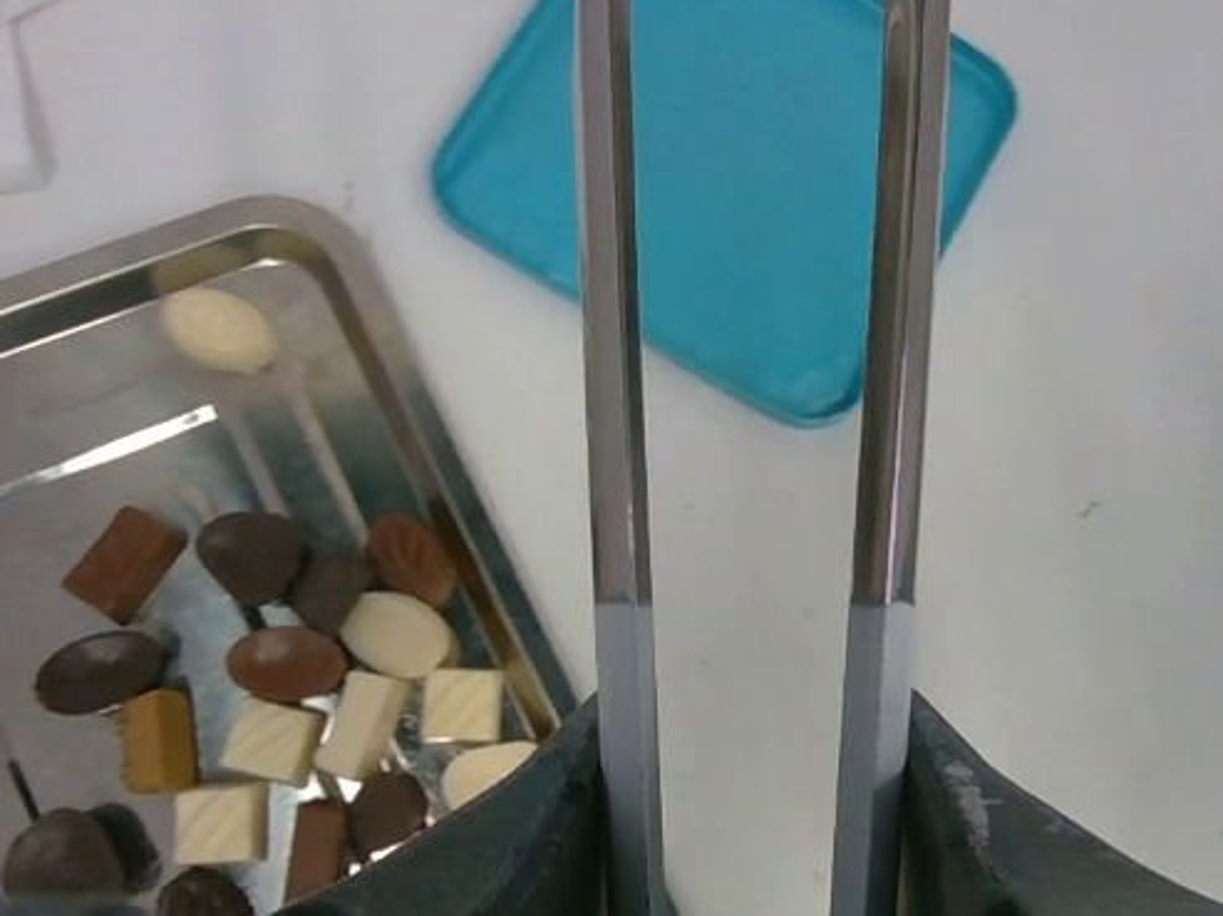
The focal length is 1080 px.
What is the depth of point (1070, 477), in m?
0.431
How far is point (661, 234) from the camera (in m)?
0.415
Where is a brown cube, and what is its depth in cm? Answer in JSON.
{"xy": [137, 549], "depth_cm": 34.8}
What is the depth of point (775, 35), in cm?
43.9
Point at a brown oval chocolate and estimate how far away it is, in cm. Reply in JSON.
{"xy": [284, 661], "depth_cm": 34.6}
